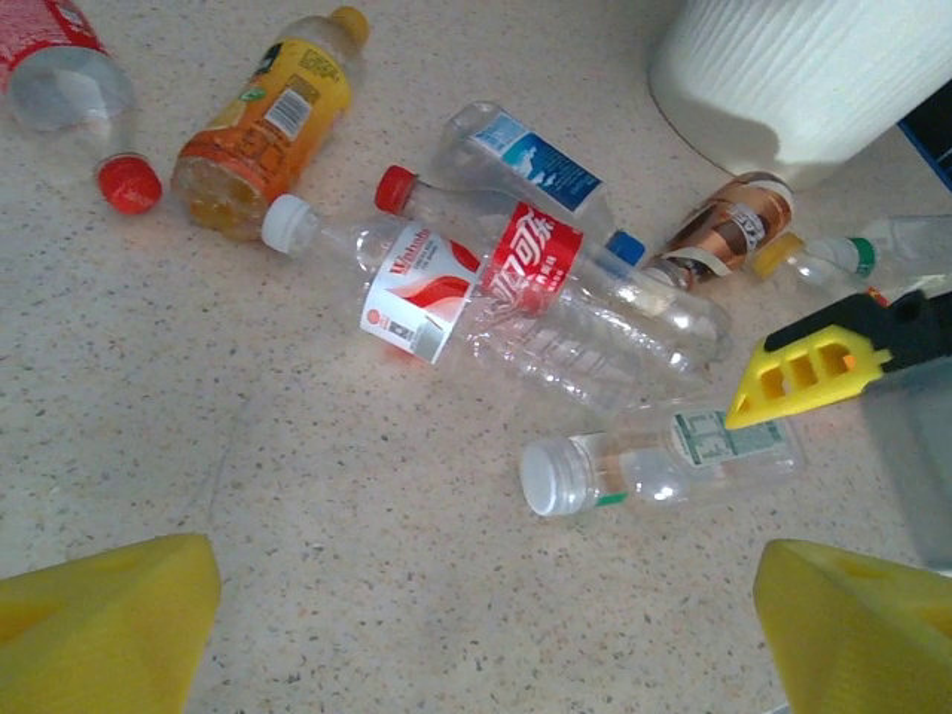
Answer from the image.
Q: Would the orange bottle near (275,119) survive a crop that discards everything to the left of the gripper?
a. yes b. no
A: b.
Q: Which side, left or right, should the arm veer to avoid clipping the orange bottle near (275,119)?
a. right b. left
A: a.
